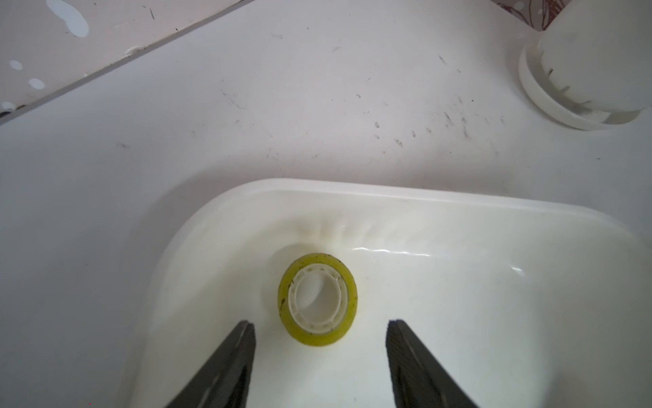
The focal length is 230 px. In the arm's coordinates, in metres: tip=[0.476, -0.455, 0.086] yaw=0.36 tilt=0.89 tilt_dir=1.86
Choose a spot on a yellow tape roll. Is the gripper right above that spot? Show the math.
Yellow tape roll: pixel (318, 325)
Where the gripper would land: (315, 323)
Offset right in the picture ≈ 0.002 m
Offset up in the picture ≈ -0.002 m
Picture right, in the arm's axes = (cos(yaw), sin(yaw)) = (cos(0.36), sin(0.36)) = (0.936, 0.352)
Picture up, in the arm's axes = (-sin(yaw), cos(yaw)) = (-0.352, 0.936)
Move = offset right * picture right + offset up * picture up = 0.002 * (0.936, 0.352) + (-0.002) * (-0.352, 0.936) = (0.003, -0.001) m
Target = tip + move = (0.476, -0.455) + (0.003, -0.001) = (0.479, -0.456) m
Length of the move = sqrt(0.003^2 + (-0.001)^2) = 0.003 m
Lined up (within 0.02 m)? 0.003 < 0.02, so yes
